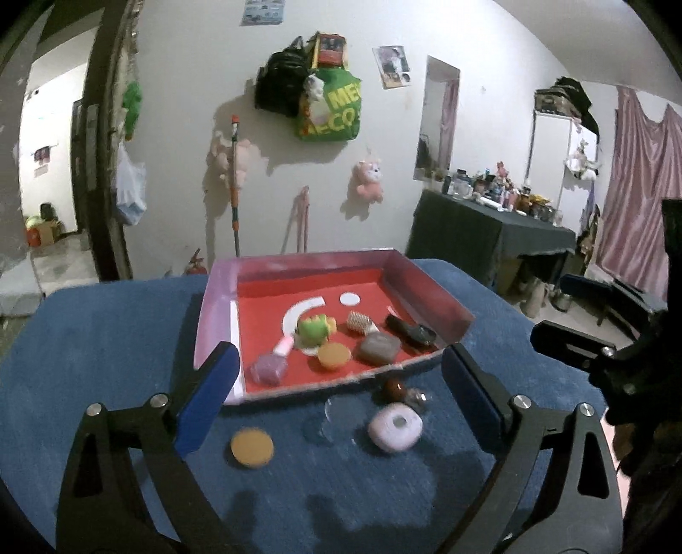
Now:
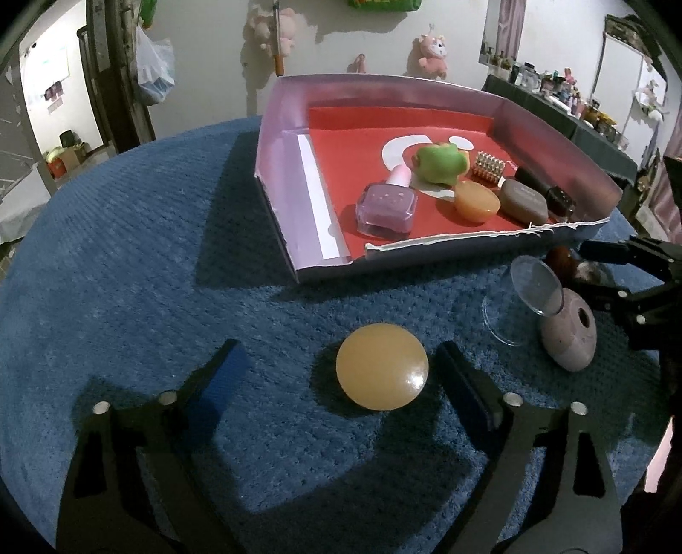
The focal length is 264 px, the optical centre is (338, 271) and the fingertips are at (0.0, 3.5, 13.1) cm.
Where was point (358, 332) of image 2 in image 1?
[241, 433]
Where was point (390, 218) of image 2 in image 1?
[267, 375]
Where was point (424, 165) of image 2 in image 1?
[301, 334]
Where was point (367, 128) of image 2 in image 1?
[279, 294]
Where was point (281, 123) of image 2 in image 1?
[219, 292]
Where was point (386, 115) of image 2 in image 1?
[294, 283]
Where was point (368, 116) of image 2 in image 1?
[281, 285]
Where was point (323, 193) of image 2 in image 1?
[239, 351]
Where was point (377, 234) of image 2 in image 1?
[263, 382]
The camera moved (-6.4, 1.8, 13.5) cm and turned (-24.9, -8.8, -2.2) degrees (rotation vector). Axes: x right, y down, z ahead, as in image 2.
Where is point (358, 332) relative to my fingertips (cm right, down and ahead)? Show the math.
Match in image 1: (241, 433)
Lens distortion: too large to triangulate
Depth by eye ≈ 10.8 cm
Right of the camera = (x - centre x) × depth / focal length = (358 - 338) × 10.8 / 264 = 0.8 cm
Down from the camera = (y - centre y) × depth / focal length = (332 - 271) × 10.8 / 264 = 2.5 cm
Offset = (right, down, depth) - fingertips = (0.8, 2.5, 10.8) - (0.0, 3.5, 13.1) = (0.8, -1.0, -2.3) cm
Would closing now pinch that exact spot? maybe
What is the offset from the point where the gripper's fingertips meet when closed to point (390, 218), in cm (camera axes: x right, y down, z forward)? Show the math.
Match in image 1: (267, 375)
Lens distortion: too large to triangulate
Depth by eye ≈ 14.7 cm
Right of the camera ≈ 3.0 cm
Down from the camera ≈ -3.1 cm
Offset = (right, down, depth) - fingertips = (3.0, -3.1, 14.7) - (0.0, 3.5, 13.1) = (3.0, -6.6, 1.6) cm
Would closing now pinch that exact spot? no
